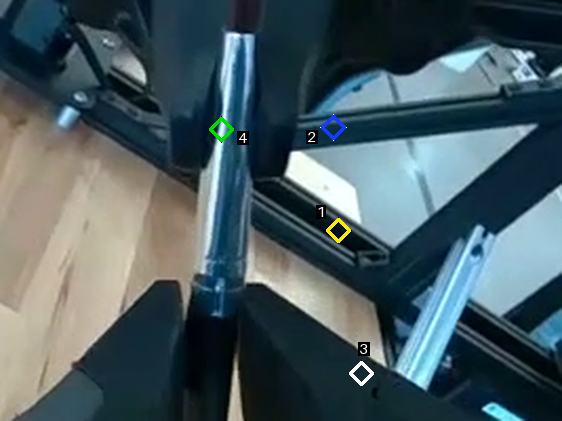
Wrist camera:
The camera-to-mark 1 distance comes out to 61.6 cm.
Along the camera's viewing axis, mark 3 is 7.7 cm out.
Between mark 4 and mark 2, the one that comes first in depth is mark 4.
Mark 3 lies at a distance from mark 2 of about 44.8 cm.
